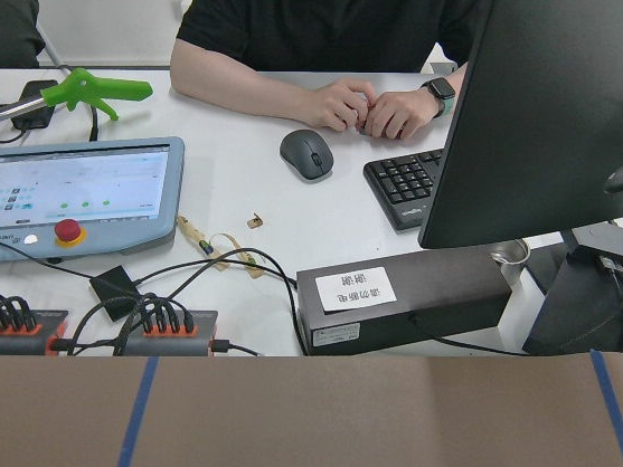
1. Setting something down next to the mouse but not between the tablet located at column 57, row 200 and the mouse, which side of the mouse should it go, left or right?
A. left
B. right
B
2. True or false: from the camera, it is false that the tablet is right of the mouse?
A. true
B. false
A
